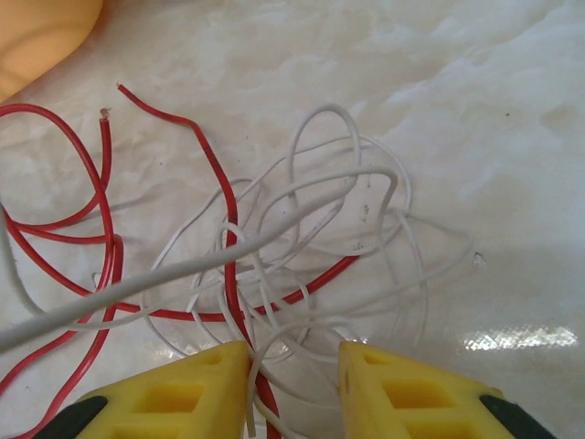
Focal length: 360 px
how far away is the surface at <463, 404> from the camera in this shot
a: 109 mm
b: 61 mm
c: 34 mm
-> b: 61 mm
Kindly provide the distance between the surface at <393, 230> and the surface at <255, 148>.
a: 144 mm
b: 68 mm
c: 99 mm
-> b: 68 mm
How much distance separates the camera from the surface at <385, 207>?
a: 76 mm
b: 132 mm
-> b: 132 mm
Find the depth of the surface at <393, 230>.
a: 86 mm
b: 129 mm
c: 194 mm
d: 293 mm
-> b: 129 mm
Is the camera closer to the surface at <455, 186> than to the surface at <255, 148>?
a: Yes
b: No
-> a: Yes
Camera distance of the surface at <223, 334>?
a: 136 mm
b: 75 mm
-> a: 136 mm
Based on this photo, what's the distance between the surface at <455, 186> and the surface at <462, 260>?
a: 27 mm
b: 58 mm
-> a: 27 mm
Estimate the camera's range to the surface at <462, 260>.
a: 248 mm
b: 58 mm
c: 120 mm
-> c: 120 mm
